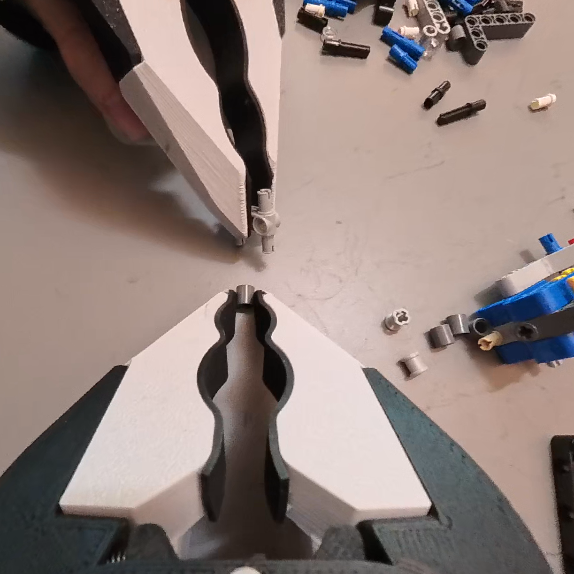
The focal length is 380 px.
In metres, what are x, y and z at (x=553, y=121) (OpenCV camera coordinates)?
(0.130, -0.080, 0.218)

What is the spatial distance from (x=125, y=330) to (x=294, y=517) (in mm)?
102

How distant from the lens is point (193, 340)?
100 millimetres

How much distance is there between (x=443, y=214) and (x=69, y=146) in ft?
0.566

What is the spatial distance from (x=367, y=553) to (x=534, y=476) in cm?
12.3

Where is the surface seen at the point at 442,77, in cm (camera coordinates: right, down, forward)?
(7.7, -10.5, 21.8)

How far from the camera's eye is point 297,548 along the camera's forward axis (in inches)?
4.86

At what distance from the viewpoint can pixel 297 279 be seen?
0.163 m

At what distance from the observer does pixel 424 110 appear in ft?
0.683

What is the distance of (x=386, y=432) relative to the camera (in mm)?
77

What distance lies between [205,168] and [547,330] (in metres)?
0.128

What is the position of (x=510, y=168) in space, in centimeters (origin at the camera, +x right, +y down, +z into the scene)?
(10.4, -5.4, 20.3)

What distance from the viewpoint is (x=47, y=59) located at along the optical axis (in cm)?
18.4

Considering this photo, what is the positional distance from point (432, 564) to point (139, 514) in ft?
0.151

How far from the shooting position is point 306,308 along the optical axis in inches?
6.24

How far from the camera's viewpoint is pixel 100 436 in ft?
0.225

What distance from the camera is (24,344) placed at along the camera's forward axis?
13.3 centimetres
